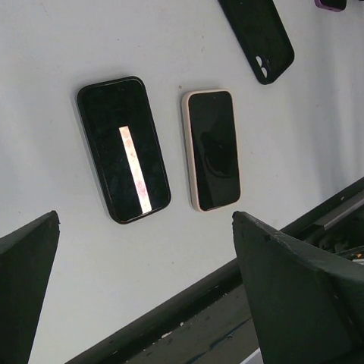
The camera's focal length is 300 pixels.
I need to center on the glossy black slab located at (123,148). Shift left or right? Tell me briefly.
Answer:
Hmm, left.
How much farther forward along the gripper's axis is the glossy black slab located at (123,148) than the fingertips? Roughly is fine. Tell me briefly.
Answer:
15 cm ahead.
